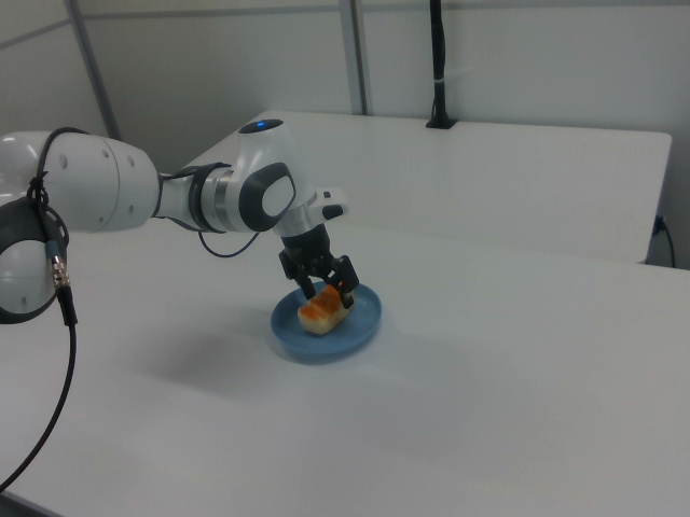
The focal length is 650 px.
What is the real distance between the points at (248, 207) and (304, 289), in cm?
29.2
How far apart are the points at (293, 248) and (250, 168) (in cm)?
18.1
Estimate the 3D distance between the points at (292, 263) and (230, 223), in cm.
24.2
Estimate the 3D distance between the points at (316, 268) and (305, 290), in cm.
9.0
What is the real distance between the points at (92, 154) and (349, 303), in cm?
53.6
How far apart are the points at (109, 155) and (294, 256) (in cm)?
41.1
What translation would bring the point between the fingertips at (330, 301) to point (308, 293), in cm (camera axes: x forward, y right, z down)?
1.5, -3.9, -1.3
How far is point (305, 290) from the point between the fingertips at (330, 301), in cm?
4.9
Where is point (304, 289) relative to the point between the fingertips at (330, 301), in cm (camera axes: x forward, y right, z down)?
0.5, -4.6, -2.1
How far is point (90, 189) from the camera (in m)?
0.683
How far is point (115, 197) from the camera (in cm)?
71.0
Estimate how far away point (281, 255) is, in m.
1.133
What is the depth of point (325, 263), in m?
1.074
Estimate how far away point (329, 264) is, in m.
1.075
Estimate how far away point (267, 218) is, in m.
0.925
